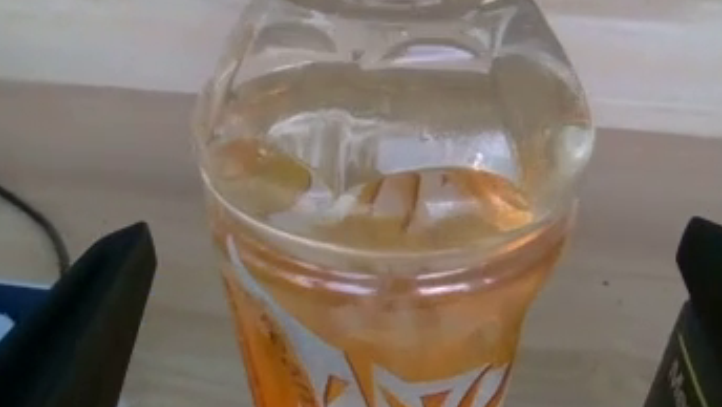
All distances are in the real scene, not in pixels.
Let me check the distance from the spot at x=660, y=80 to the spot at x=555, y=380.
Answer: The estimated distance from the spot at x=555, y=380 to the spot at x=660, y=80 is 0.231 metres.
How far is the spot at x=481, y=382 from where the picture was taken?
Answer: The distance between the lens and the spot at x=481, y=382 is 0.118 metres.
How far is the spot at x=30, y=403 from where the picture was taken?
Answer: The z-distance from the camera to the spot at x=30, y=403 is 0.080 metres.
Compute the norm of the vector from the spot at x=481, y=382 to the spot at x=118, y=181.
Answer: The 3D distance between the spot at x=481, y=382 and the spot at x=118, y=181 comes to 0.342 metres.
Which would the camera see as farther away: the spot at x=555, y=380 or the spot at x=582, y=11?
Answer: Of the spot at x=555, y=380 and the spot at x=582, y=11, the camera is farther from the spot at x=582, y=11.
From the camera, how far is the spot at x=660, y=80?
Answer: The distance between the lens and the spot at x=660, y=80 is 0.426 metres.
What depth would a depth sensor at the camera report for the spot at x=118, y=181?
Answer: The spot at x=118, y=181 sits 0.414 metres from the camera.
I'd like the distance from the camera to the spot at x=105, y=215.
Answer: Along the camera's viewing axis, the spot at x=105, y=215 is 0.386 metres out.
